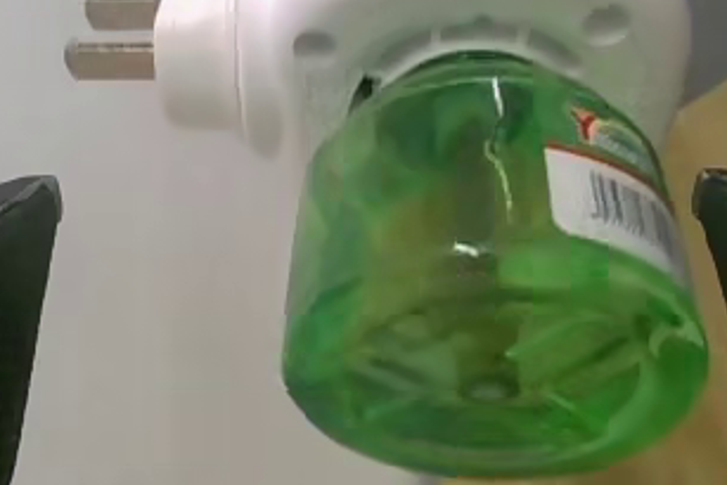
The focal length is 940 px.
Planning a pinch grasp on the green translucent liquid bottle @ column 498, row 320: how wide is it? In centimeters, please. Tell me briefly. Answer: Probably around 4.0 centimeters.
